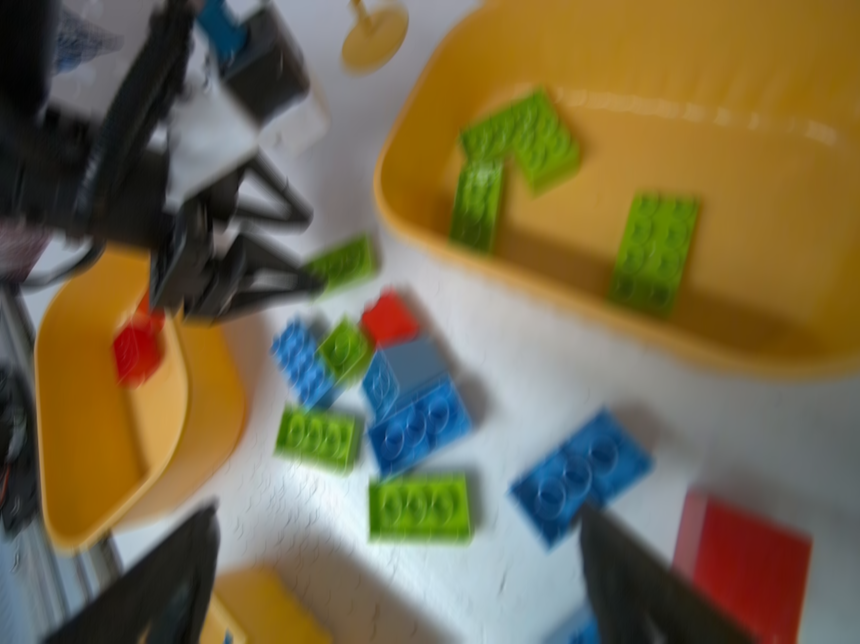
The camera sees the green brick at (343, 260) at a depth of 29.3 centimetres.
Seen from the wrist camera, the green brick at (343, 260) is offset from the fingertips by 4.2 centimetres to the left.
